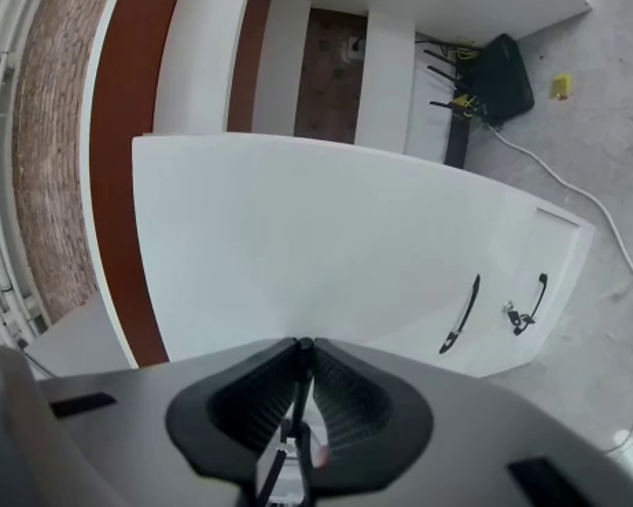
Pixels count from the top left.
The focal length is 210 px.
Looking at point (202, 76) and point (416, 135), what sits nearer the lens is point (202, 76).
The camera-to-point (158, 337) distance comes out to 211 millimetres.
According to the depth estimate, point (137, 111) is 127 millimetres from the camera.
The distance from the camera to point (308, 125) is 611 millimetres.
